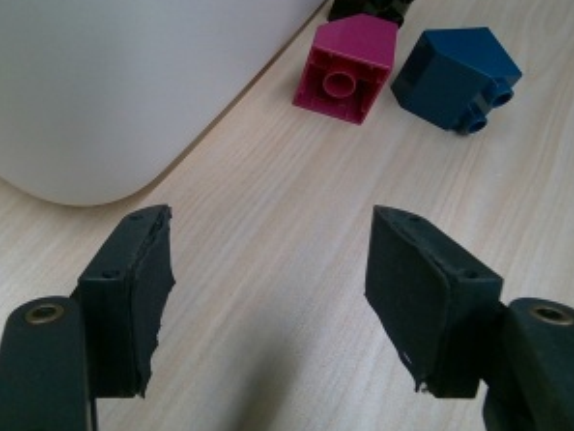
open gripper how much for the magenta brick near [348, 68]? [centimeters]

3.1 cm

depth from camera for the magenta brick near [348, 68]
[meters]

0.164 m

